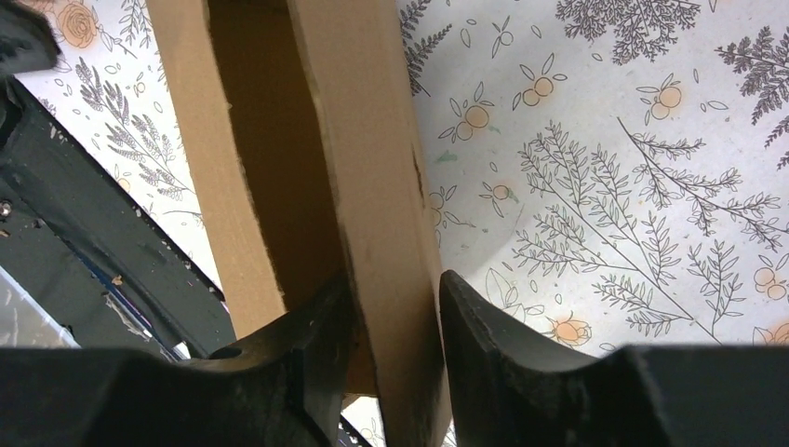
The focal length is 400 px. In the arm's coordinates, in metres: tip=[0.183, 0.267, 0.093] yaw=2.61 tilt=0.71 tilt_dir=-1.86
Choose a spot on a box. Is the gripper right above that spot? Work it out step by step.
Box: pixel (286, 171)
Where the gripper would land: (428, 233)
Error right in the picture: about -0.044 m
Error up in the picture: about 0.039 m
Picture right, in the arm's axes = (cos(yaw), sin(yaw)) = (cos(2.61), sin(2.61)) = (-0.862, 0.507)
Picture up, in the arm's axes = (-sin(yaw), cos(yaw)) = (-0.507, -0.862)
Move = error right * picture right + error up * picture up = -0.044 * (-0.862, 0.507) + 0.039 * (-0.507, -0.862) = (0.018, -0.056) m
Goal = tip + move = (0.183, 0.267) + (0.018, -0.056) = (0.201, 0.211) m
Distance to move = sqrt(0.018^2 + (-0.056)^2) = 0.059 m
Lined up (within 0.02 m)? 0.059 >= 0.02, so no
